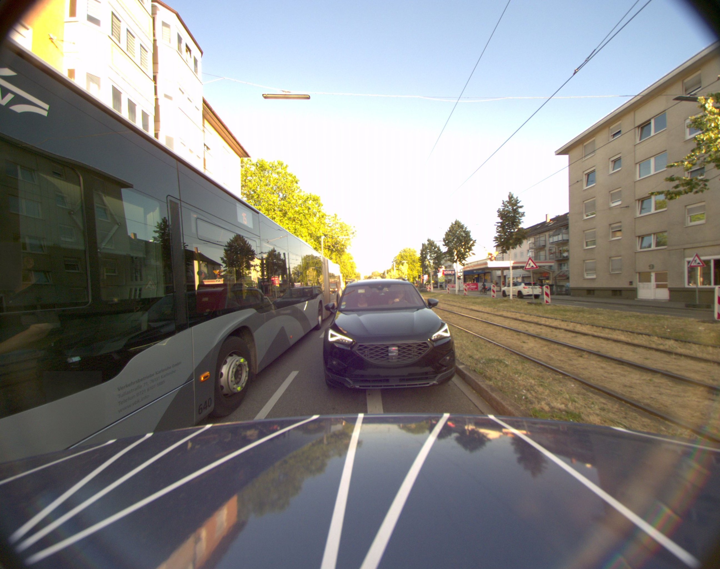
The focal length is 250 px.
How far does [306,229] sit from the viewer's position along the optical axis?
1308 inches

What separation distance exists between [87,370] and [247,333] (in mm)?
1896

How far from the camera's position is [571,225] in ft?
80.6

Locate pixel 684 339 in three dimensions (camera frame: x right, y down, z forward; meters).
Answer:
(8.49, 1.37, 6.66)

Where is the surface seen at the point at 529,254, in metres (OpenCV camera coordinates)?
(36.15, -6.92, 54.26)

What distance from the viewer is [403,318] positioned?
409 cm

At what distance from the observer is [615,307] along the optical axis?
15710 mm

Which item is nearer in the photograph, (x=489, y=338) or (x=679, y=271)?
(x=489, y=338)

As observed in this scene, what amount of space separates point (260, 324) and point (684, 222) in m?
25.6

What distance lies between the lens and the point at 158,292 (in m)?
2.05

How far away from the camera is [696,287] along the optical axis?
15.6 metres

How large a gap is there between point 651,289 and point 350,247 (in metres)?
39.4

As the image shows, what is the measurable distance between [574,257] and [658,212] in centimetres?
714

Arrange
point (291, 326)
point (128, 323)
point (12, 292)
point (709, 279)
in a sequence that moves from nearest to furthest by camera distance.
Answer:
point (12, 292), point (128, 323), point (291, 326), point (709, 279)

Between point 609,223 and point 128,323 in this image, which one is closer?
point 128,323

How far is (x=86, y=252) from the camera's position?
5.20 ft

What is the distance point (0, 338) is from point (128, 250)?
79cm

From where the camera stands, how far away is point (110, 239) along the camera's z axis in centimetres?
174

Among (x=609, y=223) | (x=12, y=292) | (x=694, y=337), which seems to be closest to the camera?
(x=12, y=292)

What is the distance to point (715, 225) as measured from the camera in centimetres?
1461

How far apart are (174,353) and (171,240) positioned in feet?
3.23

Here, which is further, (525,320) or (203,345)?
(525,320)

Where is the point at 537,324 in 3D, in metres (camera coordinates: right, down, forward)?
(6.52, 1.39, 9.38)
